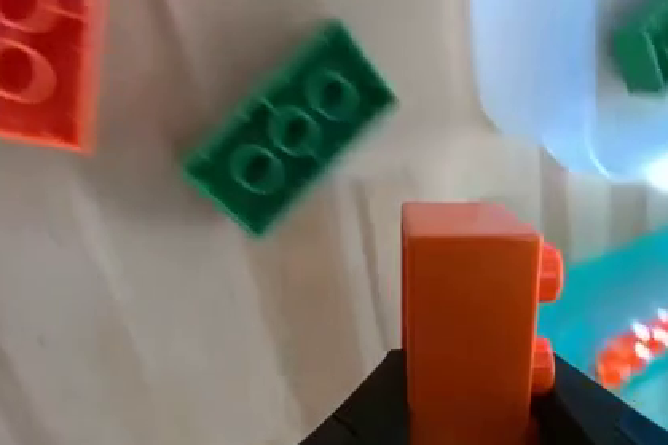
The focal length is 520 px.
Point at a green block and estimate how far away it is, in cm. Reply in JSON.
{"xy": [305, 114], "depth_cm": 15.6}
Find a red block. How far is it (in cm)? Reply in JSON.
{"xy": [8, 47], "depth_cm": 11.9}
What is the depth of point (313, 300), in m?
0.205
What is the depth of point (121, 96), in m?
0.151
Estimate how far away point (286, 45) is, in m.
0.167
